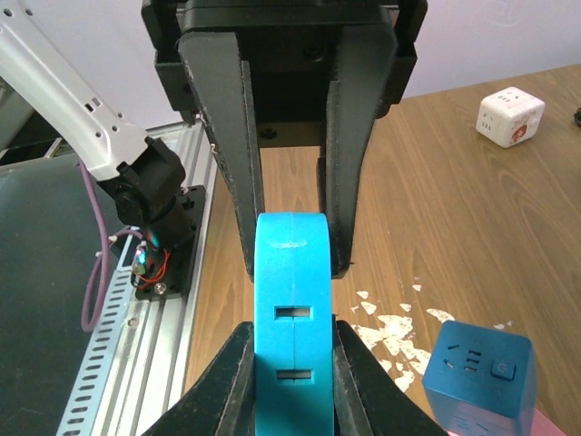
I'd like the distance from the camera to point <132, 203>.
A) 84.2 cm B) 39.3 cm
B
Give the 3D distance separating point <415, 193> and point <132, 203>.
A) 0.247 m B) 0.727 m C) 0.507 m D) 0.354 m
D
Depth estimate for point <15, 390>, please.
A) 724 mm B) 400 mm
B
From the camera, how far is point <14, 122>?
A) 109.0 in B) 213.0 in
A
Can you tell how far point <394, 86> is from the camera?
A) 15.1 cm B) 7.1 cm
A
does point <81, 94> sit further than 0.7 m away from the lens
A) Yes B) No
B
